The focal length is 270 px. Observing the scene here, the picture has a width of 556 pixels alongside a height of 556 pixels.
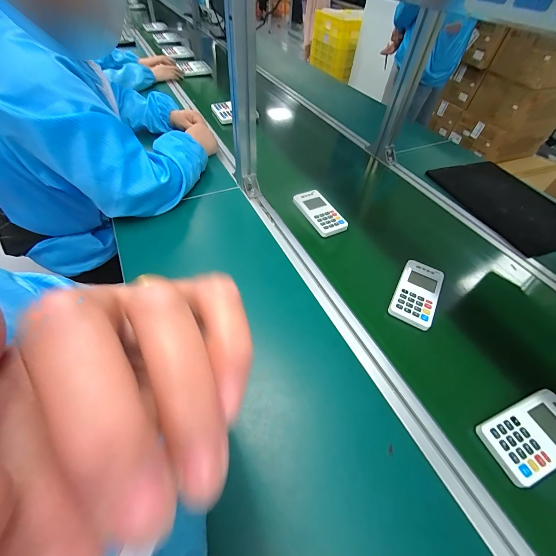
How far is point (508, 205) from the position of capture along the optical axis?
0.790 m

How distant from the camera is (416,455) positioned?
0.338 m

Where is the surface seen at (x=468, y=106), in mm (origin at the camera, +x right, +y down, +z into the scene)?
(1226, -1103, 1716)

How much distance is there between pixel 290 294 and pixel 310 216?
0.217m

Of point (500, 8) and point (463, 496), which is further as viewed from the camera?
point (463, 496)

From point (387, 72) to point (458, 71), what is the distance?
460mm

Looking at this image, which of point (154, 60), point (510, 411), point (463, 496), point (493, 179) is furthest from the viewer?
point (154, 60)

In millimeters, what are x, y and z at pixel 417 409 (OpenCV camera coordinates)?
(196, 185, 375)

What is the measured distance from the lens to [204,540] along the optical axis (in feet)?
0.891

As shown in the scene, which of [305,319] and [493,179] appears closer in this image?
[305,319]

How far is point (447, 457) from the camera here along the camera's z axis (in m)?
0.339

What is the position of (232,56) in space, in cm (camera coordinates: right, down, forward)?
(-8.0, -39.2, 47.2)

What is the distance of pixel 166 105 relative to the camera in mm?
809

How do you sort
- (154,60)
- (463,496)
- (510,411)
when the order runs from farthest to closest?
(154,60), (510,411), (463,496)

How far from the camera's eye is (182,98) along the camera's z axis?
1.070 m

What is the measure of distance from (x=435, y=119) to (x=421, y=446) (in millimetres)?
2202

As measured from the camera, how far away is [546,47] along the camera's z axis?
135.8cm

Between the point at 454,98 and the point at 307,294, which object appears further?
the point at 454,98

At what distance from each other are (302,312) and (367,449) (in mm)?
215

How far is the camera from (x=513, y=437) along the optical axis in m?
0.351

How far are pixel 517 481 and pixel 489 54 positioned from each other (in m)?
2.221

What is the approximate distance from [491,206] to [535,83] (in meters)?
1.287

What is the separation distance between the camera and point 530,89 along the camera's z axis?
1450 mm
